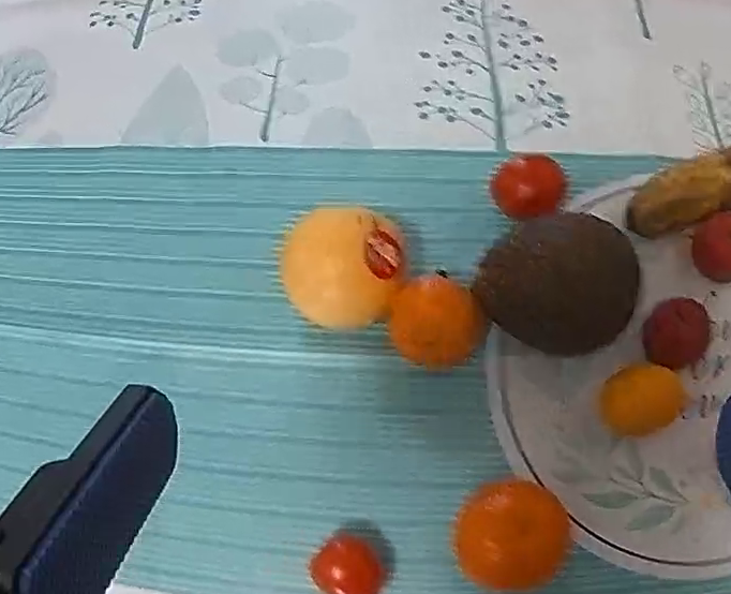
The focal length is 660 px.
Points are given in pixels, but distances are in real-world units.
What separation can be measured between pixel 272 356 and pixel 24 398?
13.7 centimetres

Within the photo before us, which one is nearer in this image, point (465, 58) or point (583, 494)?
point (583, 494)

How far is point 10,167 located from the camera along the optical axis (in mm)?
361

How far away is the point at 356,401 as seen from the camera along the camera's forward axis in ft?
0.972

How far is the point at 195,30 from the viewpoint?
38.6cm

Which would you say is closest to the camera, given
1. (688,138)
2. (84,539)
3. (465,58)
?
(84,539)

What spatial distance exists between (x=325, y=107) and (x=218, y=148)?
0.210 feet

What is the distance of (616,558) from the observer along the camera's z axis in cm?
26.0

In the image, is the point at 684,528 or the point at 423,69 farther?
the point at 423,69

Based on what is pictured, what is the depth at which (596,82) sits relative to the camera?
1.145 ft

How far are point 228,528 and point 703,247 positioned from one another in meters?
0.256

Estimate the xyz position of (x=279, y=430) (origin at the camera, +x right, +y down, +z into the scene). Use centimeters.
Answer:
(-4.0, 6.1, 29.4)

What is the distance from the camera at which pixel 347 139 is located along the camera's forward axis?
1.138 ft

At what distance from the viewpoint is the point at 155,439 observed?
11.1 cm

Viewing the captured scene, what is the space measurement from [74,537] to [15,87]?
1.306 ft

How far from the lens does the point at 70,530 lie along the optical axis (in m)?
0.082

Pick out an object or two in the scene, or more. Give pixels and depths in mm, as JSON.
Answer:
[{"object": "pale grapefruit", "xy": [342, 265], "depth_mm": 270}]

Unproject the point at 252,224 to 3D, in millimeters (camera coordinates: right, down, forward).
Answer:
(-58, -36, 332)
